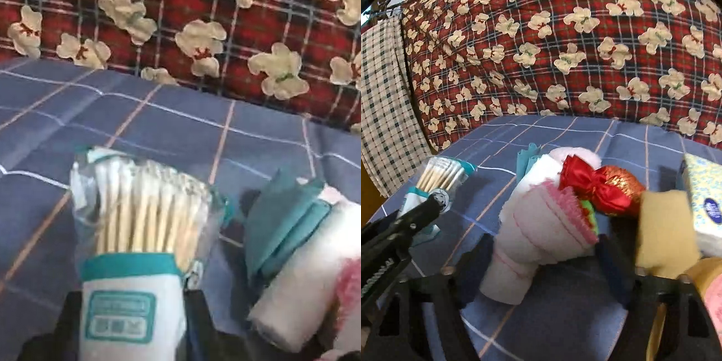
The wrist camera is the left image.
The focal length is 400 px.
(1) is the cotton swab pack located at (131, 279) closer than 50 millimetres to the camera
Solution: No.
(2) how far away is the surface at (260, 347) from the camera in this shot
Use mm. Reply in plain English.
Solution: The camera is separated from the surface at (260, 347) by 181 millimetres.
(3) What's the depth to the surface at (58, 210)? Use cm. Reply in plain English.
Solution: Measured from the camera, the surface at (58, 210) is 23.7 centimetres away.
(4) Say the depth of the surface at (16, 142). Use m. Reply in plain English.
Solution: Looking through the camera, the surface at (16, 142) is about 0.293 metres away.
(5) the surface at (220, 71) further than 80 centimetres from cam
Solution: No.
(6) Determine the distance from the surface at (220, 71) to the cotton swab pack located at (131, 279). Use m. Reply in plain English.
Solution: The surface at (220, 71) and the cotton swab pack located at (131, 279) are 0.401 metres apart.
